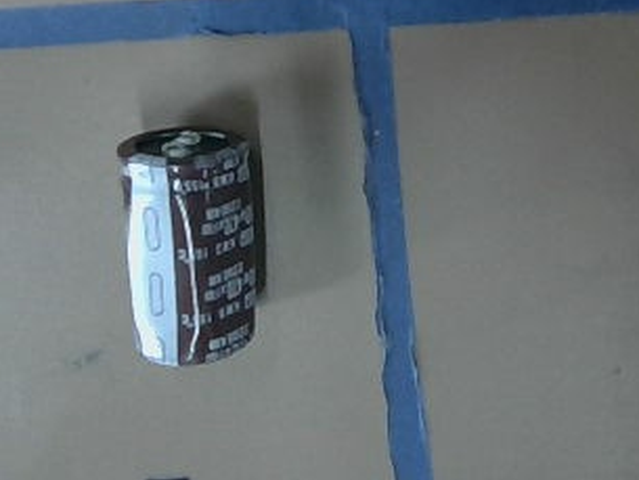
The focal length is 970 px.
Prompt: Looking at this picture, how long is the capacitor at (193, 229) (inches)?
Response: It comes to about 2.2 in.

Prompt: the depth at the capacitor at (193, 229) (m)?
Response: 0.218 m or so.

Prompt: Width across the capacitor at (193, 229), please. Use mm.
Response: Probably around 29 mm.

